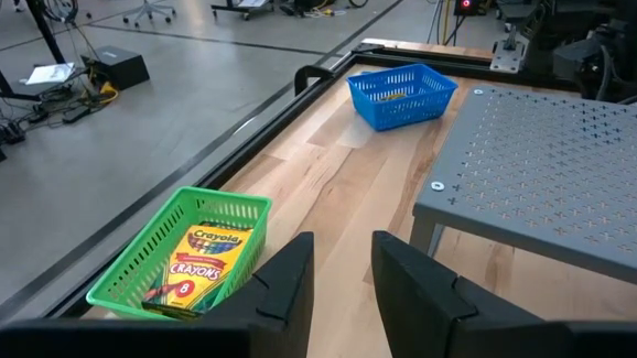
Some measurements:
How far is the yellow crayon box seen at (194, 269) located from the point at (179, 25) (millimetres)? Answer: 4592
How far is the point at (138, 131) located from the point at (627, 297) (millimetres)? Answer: 2549
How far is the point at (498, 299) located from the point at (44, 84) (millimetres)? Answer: 3579
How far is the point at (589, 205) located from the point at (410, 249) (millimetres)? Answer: 211
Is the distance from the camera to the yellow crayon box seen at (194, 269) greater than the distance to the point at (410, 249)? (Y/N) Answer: Y
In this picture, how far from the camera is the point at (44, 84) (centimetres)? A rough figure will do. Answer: 277
